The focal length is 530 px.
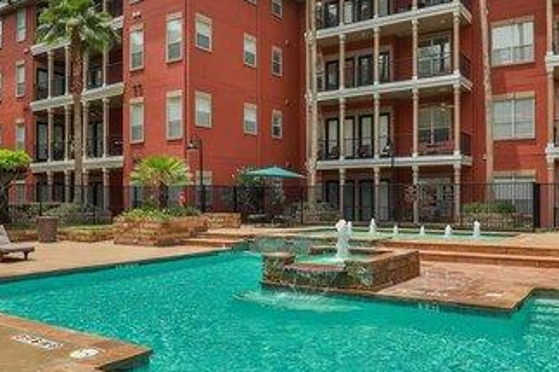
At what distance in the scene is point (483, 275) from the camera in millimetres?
10868

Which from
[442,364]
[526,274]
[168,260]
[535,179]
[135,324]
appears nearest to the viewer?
[442,364]

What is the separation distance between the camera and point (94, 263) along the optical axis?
13437 millimetres

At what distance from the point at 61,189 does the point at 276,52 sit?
51.3 feet

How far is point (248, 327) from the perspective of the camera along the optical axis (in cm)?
767

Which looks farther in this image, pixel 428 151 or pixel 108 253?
pixel 428 151

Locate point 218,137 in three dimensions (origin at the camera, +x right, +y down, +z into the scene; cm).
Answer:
(-310, -250, 2779)

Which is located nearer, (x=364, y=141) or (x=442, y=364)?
(x=442, y=364)

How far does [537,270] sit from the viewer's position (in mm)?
11707

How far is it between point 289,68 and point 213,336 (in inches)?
1069

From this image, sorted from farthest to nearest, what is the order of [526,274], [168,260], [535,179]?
[535,179]
[168,260]
[526,274]

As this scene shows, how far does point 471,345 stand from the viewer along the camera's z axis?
6.59 m

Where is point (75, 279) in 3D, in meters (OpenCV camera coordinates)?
(-4.60, 2.12, 12.28)

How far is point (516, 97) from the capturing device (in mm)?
25361

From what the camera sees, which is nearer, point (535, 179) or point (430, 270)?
point (430, 270)

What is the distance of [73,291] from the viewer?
10894 millimetres

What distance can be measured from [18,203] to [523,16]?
1129 inches

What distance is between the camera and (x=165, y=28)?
2737cm

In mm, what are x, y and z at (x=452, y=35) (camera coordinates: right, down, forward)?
(9013, -7818, 27347)

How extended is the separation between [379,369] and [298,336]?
5.33ft

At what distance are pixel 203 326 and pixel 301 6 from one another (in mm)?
28963

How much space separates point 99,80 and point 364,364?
29.6m

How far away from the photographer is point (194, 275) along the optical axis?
13.0 meters
